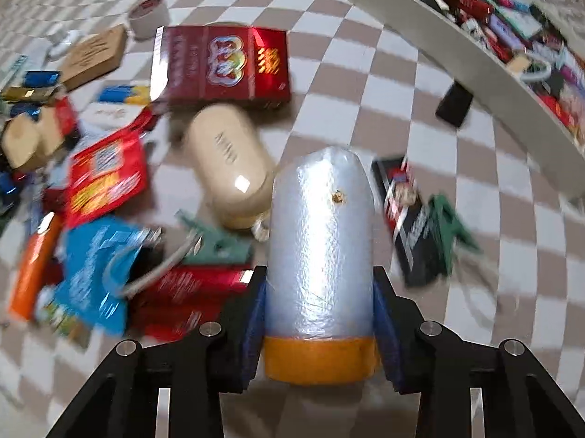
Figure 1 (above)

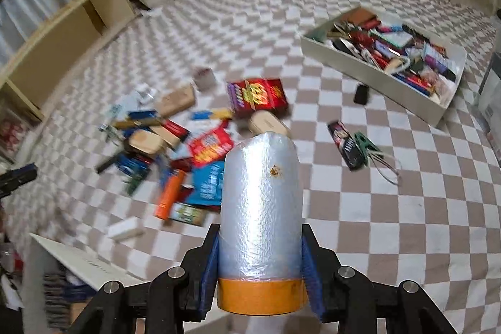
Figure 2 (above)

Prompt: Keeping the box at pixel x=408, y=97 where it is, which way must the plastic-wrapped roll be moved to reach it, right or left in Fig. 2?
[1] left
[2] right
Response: 2

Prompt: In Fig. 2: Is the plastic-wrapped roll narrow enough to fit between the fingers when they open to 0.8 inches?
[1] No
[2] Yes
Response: 1

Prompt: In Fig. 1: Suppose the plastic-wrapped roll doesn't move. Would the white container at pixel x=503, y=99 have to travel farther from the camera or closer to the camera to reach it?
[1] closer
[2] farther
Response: 1

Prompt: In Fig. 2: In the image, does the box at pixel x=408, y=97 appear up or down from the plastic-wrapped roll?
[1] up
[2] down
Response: 1

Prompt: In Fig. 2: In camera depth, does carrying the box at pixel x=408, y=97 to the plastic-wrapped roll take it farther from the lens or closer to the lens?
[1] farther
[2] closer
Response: 2

